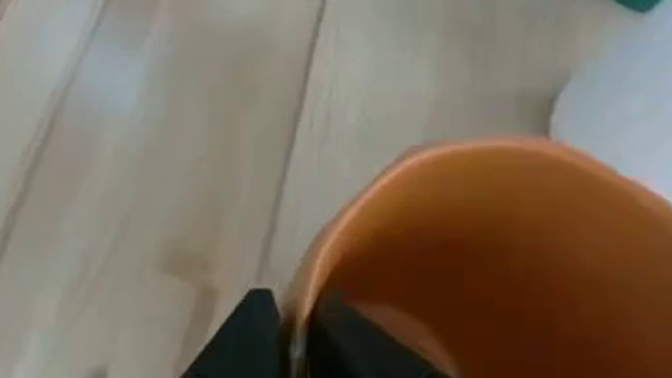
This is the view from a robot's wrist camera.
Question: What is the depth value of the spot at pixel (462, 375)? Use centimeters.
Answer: 16.9 centimeters

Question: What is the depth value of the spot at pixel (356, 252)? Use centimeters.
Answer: 13.2 centimeters

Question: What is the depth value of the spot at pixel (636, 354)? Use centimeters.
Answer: 14.0 centimeters

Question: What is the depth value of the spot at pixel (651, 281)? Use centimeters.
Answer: 13.7 centimeters

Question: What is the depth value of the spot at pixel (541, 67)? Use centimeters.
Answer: 28.2 centimeters

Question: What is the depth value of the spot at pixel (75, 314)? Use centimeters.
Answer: 30.5 centimeters

